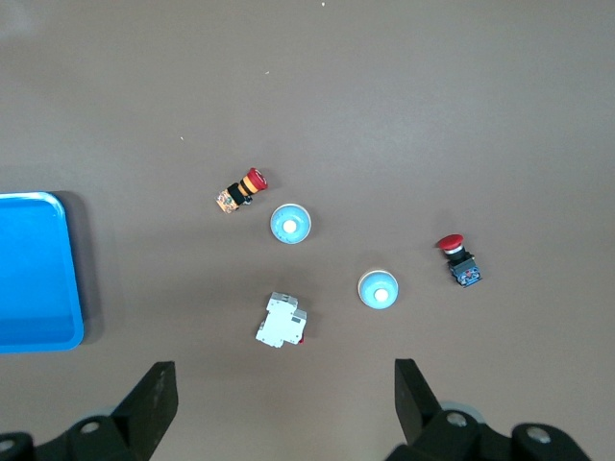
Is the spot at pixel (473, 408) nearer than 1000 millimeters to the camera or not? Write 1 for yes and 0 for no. 1
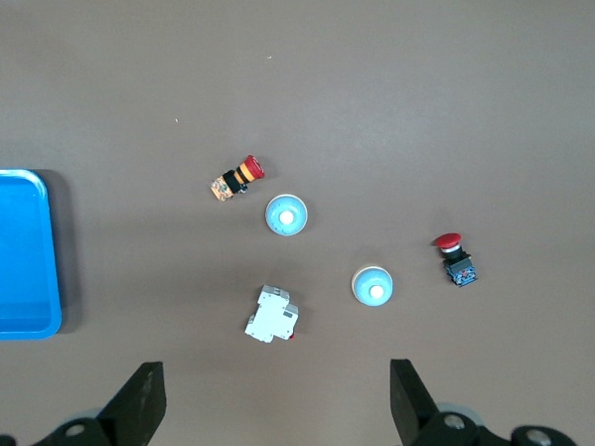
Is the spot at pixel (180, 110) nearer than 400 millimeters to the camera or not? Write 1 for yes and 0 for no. 0
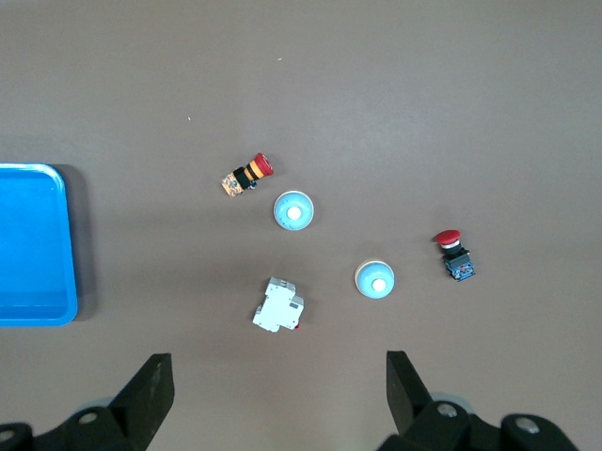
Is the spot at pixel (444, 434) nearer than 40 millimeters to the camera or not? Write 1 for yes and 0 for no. 0
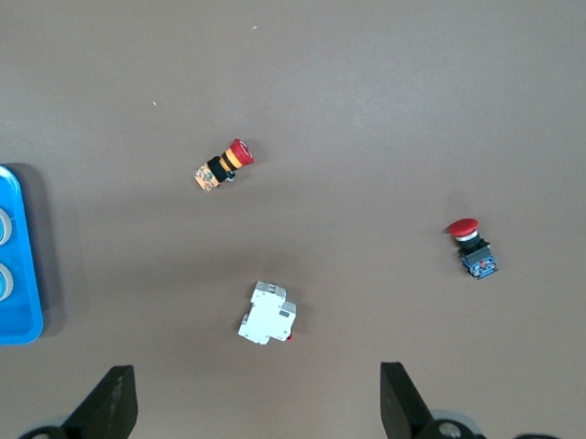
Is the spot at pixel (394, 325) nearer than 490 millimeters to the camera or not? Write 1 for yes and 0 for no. 0
